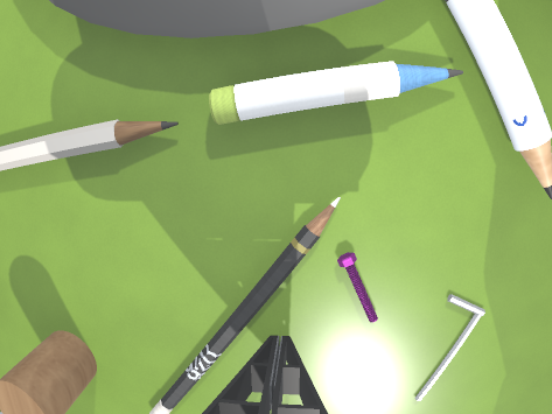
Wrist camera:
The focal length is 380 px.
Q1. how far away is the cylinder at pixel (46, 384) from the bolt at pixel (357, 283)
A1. 13.6 centimeters

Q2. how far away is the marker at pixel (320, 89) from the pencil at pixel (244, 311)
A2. 8.7 centimeters

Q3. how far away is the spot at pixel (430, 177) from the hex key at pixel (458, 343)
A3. 7.6 centimeters

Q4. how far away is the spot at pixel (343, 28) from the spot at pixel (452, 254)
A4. 9.9 centimeters

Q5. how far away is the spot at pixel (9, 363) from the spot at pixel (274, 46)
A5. 22.0 centimeters

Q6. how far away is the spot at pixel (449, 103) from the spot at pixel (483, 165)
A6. 2.8 centimeters

